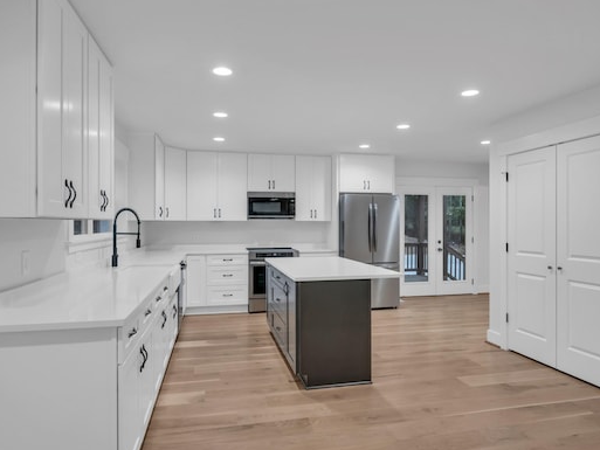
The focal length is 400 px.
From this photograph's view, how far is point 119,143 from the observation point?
4516mm

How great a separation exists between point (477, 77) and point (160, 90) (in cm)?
248

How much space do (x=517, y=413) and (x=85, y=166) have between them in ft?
10.3

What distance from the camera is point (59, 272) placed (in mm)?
2747

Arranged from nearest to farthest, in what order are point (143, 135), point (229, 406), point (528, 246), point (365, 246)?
point (229, 406) → point (528, 246) → point (143, 135) → point (365, 246)

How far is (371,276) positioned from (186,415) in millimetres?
1607

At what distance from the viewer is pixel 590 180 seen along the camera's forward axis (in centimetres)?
313

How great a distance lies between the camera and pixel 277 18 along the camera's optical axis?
2.14 m

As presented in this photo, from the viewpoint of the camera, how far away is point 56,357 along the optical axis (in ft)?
5.48

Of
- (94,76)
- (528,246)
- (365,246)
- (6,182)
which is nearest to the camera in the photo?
(6,182)

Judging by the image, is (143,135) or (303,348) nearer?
(303,348)

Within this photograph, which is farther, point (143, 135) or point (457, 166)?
point (457, 166)

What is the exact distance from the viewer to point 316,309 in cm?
309

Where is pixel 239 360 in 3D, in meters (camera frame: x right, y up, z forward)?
(-0.56, -1.27, 3.76)

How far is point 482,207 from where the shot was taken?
7075mm

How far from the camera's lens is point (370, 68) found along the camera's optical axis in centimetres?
279

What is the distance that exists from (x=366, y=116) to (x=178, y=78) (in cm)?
187

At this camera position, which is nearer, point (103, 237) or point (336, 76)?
point (336, 76)

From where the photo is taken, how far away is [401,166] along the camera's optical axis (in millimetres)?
6814

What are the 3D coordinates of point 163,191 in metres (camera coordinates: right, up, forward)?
(-1.90, 0.47, 5.65)

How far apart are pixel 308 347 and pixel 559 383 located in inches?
81.3

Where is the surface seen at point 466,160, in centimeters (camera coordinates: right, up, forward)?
(287, 111, 684)

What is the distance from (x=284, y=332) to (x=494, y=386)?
1786 millimetres
